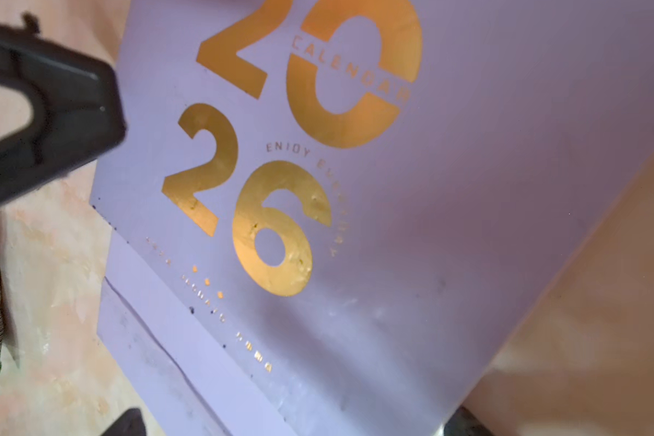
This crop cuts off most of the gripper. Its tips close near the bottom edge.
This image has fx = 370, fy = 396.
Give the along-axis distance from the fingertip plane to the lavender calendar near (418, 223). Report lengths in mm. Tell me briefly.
Looks like 23 mm.

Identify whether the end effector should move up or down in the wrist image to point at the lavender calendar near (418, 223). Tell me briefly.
It's up.

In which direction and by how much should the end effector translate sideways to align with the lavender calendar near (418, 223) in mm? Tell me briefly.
It's 33 mm to the right.

